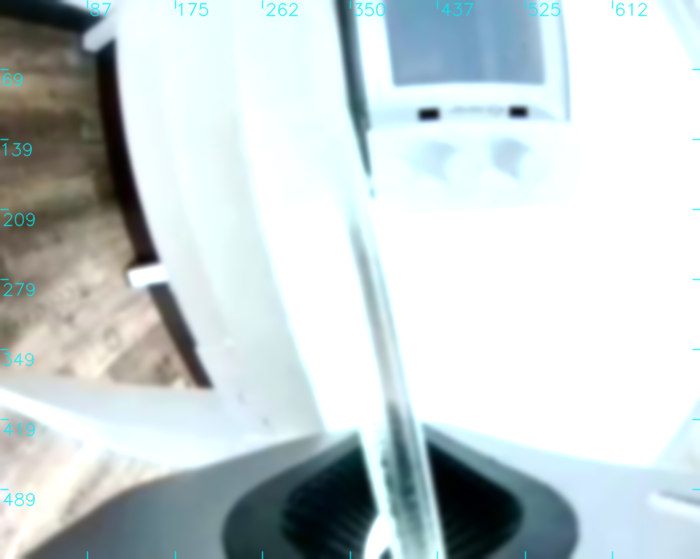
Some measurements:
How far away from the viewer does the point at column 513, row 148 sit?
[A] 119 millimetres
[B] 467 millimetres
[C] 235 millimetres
[C] 235 millimetres

